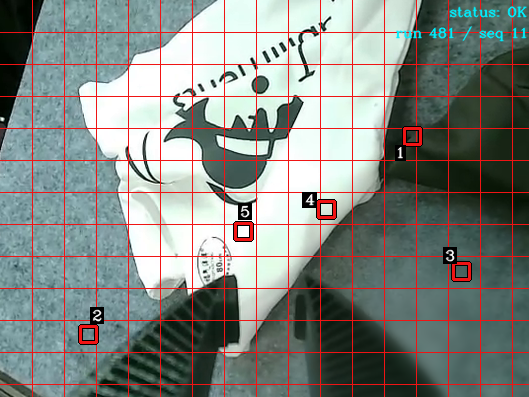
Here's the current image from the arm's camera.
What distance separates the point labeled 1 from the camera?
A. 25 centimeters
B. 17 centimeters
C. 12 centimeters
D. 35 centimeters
A
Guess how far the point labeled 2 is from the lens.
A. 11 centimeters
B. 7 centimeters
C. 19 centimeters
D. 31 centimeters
D
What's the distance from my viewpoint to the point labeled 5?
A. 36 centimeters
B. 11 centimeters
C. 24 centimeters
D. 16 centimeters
C
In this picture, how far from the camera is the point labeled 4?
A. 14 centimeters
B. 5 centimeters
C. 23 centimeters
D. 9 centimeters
C
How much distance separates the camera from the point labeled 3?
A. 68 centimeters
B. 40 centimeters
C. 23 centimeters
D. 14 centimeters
C
